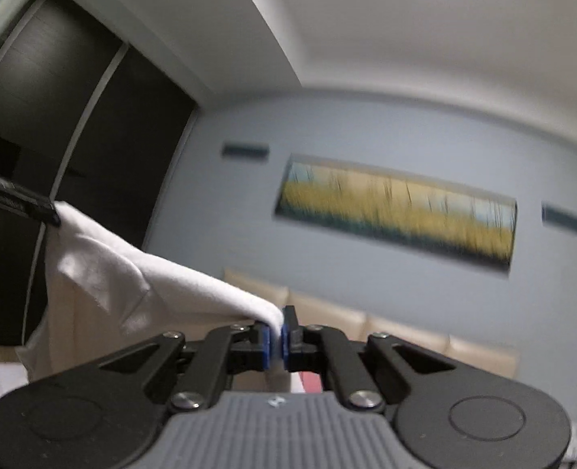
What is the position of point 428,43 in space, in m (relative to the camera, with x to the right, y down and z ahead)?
(0.862, -1.173, 1.430)

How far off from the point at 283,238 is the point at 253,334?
68.85 inches

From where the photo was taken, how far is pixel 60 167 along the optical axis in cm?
147.9

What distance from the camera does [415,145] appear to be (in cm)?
165.3

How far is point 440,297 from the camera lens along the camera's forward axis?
1424 millimetres

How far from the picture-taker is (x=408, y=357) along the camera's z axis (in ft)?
0.250

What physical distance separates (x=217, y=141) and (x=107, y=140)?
2.817 feet

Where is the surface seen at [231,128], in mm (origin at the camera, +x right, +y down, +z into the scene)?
(-443, -831, 2235)

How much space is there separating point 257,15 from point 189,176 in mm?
1332

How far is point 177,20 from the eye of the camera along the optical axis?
5.087ft

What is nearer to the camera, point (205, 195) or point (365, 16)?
point (365, 16)

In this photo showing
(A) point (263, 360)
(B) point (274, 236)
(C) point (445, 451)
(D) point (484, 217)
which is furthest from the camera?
(B) point (274, 236)

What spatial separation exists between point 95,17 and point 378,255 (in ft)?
7.893

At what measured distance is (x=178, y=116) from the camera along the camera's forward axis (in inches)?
89.12

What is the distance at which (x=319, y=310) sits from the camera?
5.187 feet

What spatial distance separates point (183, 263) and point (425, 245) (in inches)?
64.04

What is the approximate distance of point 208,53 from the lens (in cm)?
186.0

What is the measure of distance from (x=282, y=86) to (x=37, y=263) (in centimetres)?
211.3

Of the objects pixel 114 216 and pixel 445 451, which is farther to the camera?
pixel 114 216

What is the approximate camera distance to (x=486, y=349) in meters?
1.214

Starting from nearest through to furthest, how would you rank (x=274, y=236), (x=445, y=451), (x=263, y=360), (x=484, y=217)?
(x=445, y=451) → (x=263, y=360) → (x=484, y=217) → (x=274, y=236)

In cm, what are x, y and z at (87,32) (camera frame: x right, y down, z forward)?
(-131.0, -134.8, 131.8)
